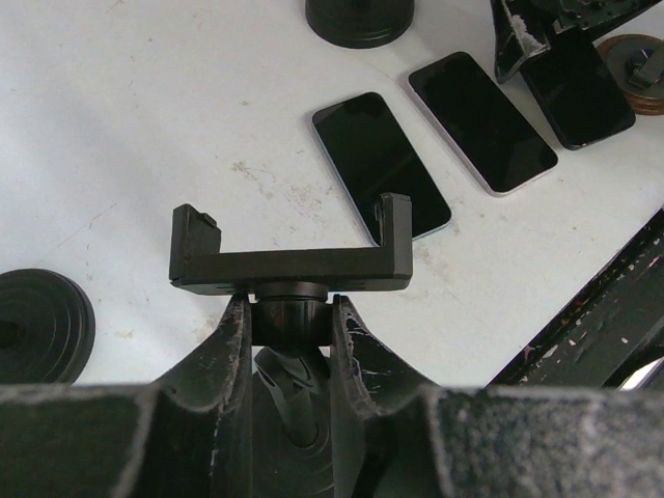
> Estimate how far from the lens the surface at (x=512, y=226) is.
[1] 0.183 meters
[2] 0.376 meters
[2]
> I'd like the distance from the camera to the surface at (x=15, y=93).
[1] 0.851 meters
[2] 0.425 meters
[2]
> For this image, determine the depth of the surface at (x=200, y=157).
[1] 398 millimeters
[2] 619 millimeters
[1]
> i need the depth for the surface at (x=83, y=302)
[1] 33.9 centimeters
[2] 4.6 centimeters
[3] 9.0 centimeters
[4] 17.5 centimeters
[1]
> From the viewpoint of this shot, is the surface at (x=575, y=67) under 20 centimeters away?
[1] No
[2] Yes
[1]
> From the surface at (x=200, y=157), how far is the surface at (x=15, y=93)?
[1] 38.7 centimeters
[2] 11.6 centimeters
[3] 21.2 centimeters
[3]
